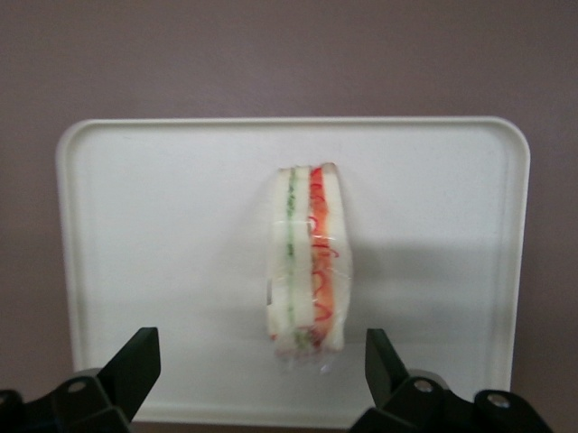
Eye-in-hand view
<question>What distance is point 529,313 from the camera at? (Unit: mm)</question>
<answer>292 millimetres.</answer>
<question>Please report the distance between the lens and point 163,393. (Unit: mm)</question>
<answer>317 millimetres.</answer>
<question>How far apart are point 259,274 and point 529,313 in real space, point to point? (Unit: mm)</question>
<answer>229 millimetres.</answer>
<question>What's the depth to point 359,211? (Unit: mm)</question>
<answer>288 millimetres.</answer>
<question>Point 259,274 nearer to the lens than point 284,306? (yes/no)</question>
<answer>No.</answer>
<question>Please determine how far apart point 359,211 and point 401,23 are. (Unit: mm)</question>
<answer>150 millimetres.</answer>
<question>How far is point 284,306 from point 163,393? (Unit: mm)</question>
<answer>180 millimetres.</answer>
